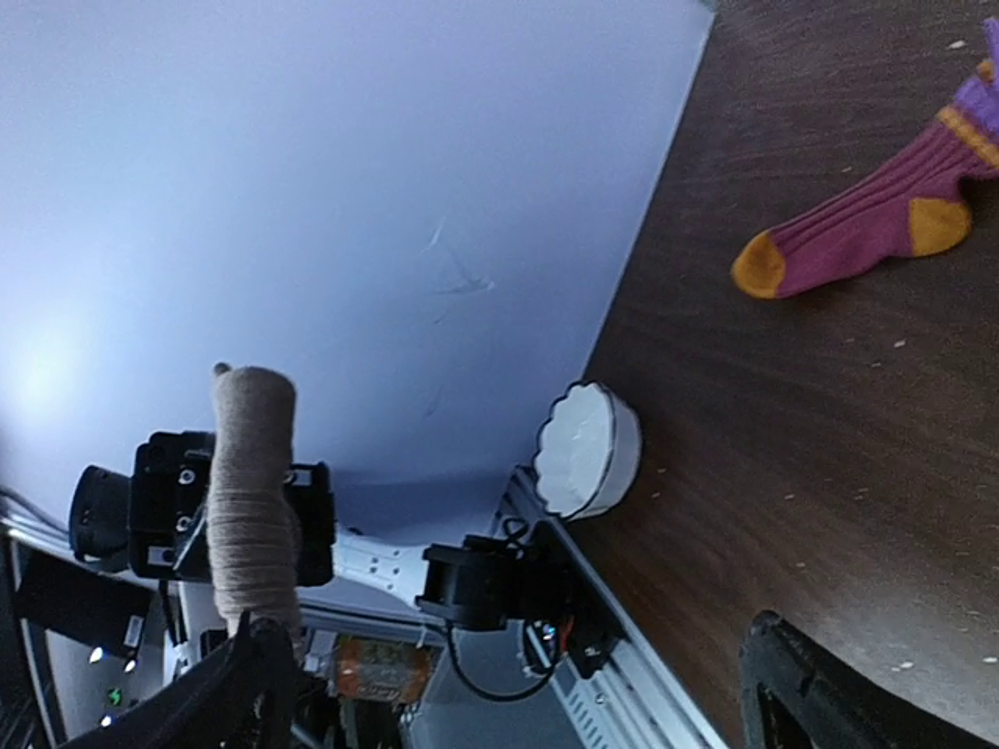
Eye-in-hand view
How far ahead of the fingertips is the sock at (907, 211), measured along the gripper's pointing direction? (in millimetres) Close to 227 millimetres.
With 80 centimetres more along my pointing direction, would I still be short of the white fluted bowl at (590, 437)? nope
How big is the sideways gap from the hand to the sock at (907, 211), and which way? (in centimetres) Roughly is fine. Roughly 26 centimetres right for the sock at (907, 211).
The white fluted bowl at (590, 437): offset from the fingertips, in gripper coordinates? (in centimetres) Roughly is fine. It's 8 centimetres right, 17 centimetres down and 38 centimetres forward.
